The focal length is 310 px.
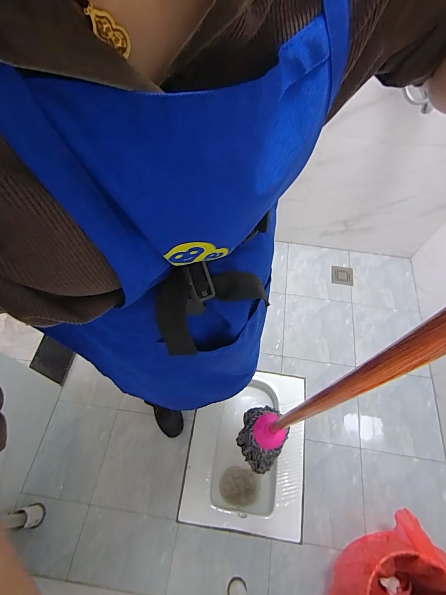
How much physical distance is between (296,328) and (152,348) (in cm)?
98.1

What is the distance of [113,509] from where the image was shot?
3.058 ft

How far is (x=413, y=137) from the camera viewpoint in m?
0.947

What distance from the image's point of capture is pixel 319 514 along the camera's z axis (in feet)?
3.112

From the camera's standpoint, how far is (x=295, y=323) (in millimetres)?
1281

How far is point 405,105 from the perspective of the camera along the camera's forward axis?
83.4 centimetres

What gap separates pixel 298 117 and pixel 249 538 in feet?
3.660

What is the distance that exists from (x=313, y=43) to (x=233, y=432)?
1152 mm

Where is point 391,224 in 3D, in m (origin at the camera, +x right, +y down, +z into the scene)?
(0.719, -0.312, 1.313)

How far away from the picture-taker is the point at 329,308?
1322mm

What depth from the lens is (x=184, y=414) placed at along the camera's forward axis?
1089 mm

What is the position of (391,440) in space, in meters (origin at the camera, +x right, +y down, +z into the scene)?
(0.586, 0.498, 1.067)

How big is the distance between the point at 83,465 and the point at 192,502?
1.183 feet

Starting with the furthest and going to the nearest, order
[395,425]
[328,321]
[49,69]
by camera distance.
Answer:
[328,321] > [395,425] > [49,69]

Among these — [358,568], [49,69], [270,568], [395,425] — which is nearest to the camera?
[49,69]

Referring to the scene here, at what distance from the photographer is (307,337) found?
4.121 feet

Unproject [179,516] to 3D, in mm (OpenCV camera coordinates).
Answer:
(-131, 666, 935)

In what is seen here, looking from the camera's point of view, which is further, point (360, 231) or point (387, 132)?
point (360, 231)

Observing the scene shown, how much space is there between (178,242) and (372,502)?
44.93 inches

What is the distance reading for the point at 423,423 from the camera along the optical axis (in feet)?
3.551

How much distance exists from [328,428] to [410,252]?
895 mm

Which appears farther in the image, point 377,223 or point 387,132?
point 377,223

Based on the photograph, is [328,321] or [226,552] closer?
[226,552]
